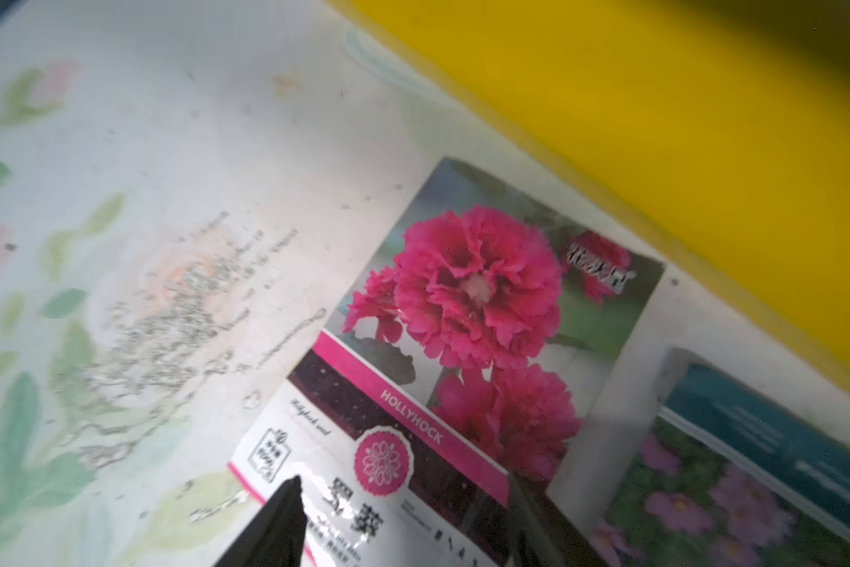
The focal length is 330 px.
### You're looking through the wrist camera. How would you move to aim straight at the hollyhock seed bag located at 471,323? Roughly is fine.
3 cm to the right, 1 cm up

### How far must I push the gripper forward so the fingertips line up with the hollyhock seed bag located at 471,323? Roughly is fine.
about 6 cm

